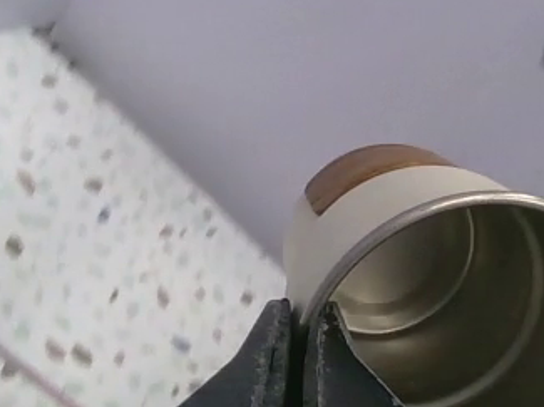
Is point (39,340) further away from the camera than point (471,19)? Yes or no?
No.

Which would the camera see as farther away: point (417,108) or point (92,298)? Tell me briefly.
Between point (417,108) and point (92,298), the object deeper in the scene is point (417,108).

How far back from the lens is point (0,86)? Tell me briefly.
The distance between the lens and point (0,86) is 70.6 centimeters.

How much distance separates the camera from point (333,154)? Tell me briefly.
In camera coordinates, point (333,154) has a depth of 79.3 centimeters.

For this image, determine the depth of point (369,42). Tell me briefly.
The range from the camera to point (369,42) is 72.7 centimeters.

